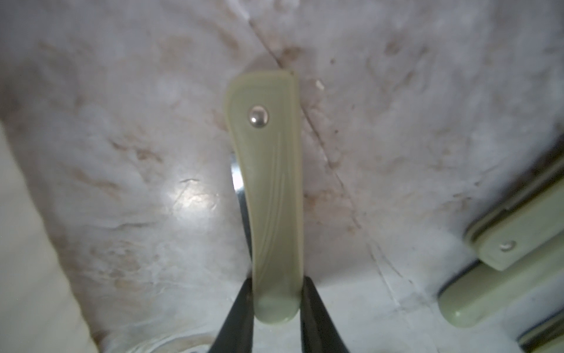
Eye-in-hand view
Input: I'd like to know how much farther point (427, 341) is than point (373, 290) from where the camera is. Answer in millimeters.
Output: 23 millimeters
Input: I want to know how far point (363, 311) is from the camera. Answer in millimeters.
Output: 109 millimeters
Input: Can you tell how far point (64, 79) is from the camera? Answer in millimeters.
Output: 57 millimeters
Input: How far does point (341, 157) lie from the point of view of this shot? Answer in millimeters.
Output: 71 millimeters
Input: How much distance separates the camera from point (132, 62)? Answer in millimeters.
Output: 56 millimeters
